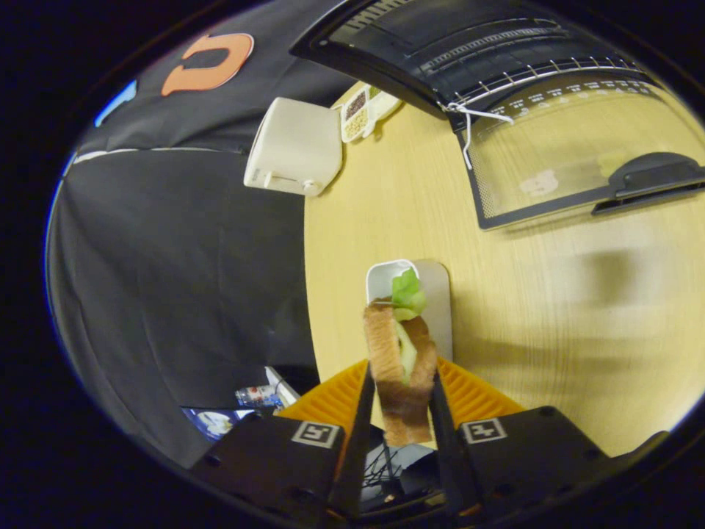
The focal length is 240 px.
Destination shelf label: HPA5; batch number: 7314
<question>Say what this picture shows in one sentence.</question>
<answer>A gripper with orange and black jaws holds a piece of brown bread with something green over a light wooden table.</answer>
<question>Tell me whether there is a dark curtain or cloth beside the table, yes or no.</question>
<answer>Yes, there is.</answer>
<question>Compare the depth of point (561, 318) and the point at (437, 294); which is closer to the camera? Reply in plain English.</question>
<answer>When point (561, 318) and the point at (437, 294) are compared by distance to the camera, the closer is point (561, 318).</answer>
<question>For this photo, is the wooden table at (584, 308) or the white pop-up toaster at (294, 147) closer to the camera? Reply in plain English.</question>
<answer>The nearer to the camera, of the wooden table at (584, 308) and the white pop-up toaster at (294, 147), is the wooden table.</answer>
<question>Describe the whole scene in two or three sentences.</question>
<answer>A fisheye view looks down on a light wood table next to black fabric with an orange letter U on it. A white toaster stands near the table's edge, and a black item with a mesh panel and a white cord is at the upper right. In the foreground, a gripper holds bread above a pale container with some green, leafy-looking food.</answer>
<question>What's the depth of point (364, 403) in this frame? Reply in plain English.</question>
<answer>In this image, the depth of point (364, 403) is roughly 96 mm.</answer>
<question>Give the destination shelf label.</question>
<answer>The destination shelf label is HPA5.</answer>
